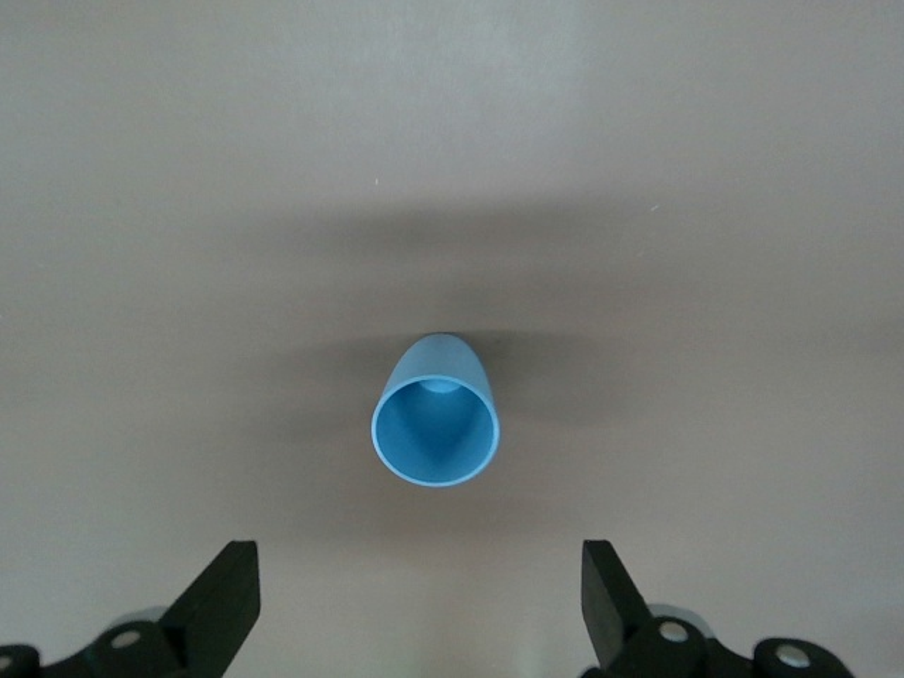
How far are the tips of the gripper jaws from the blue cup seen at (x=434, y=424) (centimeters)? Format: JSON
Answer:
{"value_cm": 25.2}
